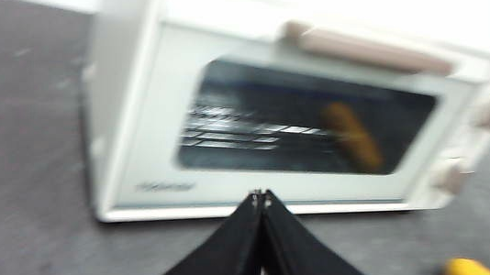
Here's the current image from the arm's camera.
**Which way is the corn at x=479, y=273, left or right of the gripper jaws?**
right

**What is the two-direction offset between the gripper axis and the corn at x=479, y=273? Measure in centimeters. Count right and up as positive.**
[19.8, -19.5]

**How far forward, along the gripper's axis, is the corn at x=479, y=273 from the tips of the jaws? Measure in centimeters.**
20.4

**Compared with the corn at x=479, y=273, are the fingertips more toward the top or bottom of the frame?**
top

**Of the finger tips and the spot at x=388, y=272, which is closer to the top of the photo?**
the finger tips

